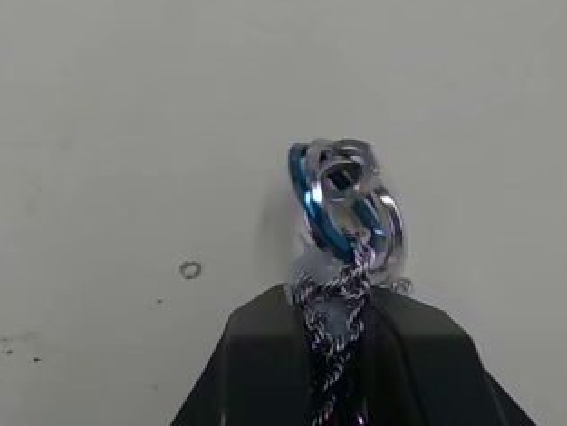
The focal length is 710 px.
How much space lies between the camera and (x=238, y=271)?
0.105 metres

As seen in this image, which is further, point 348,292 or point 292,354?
point 348,292

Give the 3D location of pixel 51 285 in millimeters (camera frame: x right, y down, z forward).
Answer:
(-34, 11, 102)

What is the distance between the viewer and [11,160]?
4.60 inches

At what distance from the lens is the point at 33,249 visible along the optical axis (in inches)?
4.19

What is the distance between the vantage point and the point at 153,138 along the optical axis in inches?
4.76

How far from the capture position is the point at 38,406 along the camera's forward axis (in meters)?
0.091

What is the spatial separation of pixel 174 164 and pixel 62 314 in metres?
0.032

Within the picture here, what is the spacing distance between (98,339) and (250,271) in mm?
24

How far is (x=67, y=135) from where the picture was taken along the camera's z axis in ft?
0.396

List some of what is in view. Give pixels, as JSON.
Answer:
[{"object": "chain", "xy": [337, 359]}]

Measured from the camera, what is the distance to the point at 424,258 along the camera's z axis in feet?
0.352

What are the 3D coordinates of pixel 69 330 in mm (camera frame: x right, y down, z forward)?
(-30, 17, 98)

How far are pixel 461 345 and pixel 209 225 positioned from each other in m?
0.047

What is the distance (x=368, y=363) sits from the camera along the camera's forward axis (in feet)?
0.283

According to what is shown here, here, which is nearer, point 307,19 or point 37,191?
point 37,191

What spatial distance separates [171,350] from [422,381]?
39 millimetres

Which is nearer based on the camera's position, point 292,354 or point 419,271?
point 292,354
